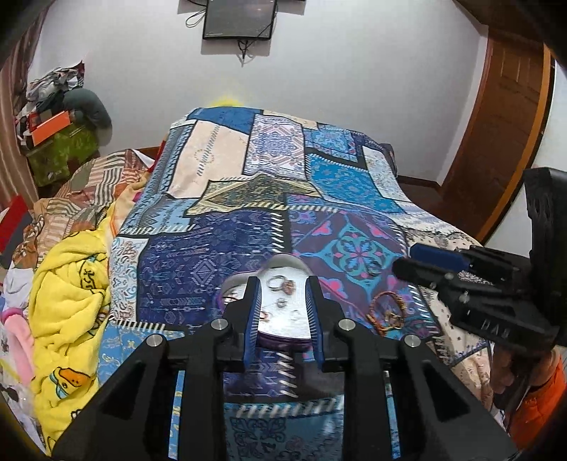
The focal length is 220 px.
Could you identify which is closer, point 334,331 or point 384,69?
point 334,331

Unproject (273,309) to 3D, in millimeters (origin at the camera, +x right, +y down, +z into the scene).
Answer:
(-11, 77, 198)

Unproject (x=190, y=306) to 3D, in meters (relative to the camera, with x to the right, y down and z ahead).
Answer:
(-0.105, 0.088, 0.218)

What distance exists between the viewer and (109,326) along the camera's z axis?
0.730 ft

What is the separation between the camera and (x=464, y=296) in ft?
0.288

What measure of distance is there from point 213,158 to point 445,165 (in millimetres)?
2264

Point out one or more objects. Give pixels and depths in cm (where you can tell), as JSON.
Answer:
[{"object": "pink stone", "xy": [288, 284], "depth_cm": 21.7}, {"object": "heart-shaped tray", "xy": [283, 321], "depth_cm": 19.0}, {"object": "yellow blanket", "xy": [67, 304]}, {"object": "wooden door", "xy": [496, 141]}, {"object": "beaded bracelet", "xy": [386, 313]}]

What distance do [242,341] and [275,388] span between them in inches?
5.14

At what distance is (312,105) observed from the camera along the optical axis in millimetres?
1287

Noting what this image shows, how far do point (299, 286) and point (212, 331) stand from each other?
0.151m

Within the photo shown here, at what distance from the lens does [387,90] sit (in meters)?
1.227

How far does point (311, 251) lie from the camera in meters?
0.282

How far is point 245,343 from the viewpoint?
0.239ft

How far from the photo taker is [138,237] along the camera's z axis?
0.290 m

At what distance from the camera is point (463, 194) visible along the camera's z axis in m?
1.506

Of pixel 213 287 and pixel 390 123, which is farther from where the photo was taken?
pixel 390 123

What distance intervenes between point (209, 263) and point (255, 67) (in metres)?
1.306

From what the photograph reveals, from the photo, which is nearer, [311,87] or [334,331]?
[334,331]
